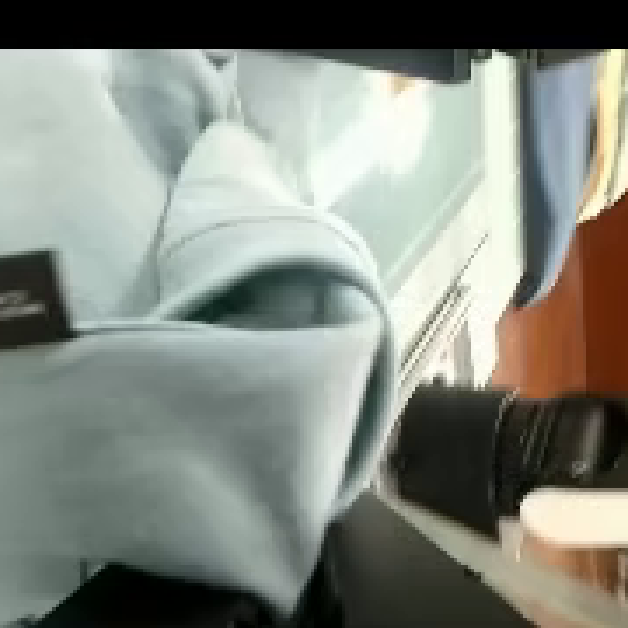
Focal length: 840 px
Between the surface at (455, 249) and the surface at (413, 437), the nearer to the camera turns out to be the surface at (413, 437).
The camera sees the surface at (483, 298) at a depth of 0.816 m.
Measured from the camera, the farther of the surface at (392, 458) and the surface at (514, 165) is the surface at (514, 165).
